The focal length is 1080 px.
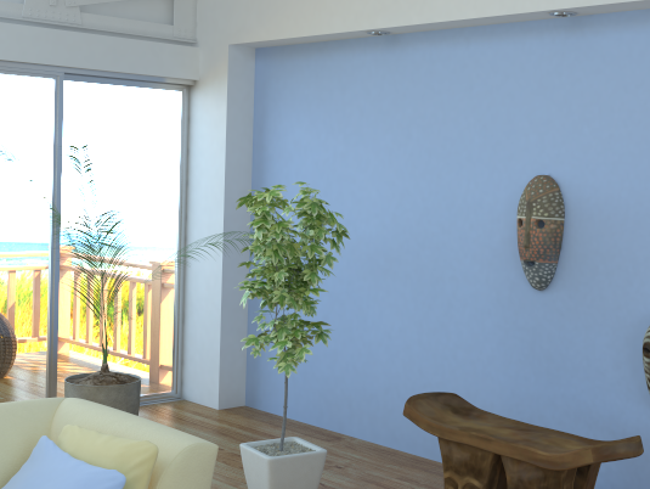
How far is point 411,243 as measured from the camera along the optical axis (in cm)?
562

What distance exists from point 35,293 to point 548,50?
3.18 meters

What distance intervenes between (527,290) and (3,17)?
10.4ft

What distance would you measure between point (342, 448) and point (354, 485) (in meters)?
0.69

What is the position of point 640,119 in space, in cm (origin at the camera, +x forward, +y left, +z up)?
(455, -136, 54)

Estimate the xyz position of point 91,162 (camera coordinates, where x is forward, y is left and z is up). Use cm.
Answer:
(643, 136, 48)

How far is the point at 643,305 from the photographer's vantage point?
15.0ft

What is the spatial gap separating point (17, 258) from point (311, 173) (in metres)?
1.70

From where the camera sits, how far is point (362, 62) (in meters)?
5.88

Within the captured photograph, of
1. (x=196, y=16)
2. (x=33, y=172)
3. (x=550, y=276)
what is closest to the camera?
(x=550, y=276)

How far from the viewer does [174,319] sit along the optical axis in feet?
22.5

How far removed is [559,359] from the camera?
4.91 meters

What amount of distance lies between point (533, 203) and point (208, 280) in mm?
2487

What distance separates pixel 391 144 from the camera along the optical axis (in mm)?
5718

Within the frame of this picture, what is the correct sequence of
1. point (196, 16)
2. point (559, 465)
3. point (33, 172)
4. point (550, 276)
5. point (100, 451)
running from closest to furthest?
point (100, 451) → point (559, 465) → point (550, 276) → point (33, 172) → point (196, 16)

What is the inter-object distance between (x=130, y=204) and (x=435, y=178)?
207 cm

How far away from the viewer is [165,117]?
22.1ft

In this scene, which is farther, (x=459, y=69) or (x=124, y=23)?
(x=124, y=23)

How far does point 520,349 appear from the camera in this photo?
16.7ft

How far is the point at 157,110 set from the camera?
668 cm

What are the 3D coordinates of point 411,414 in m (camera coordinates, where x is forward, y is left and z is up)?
(4.55, -0.37, -0.71)

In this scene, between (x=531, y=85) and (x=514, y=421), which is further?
(x=531, y=85)

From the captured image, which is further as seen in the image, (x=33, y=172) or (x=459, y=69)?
(x=33, y=172)
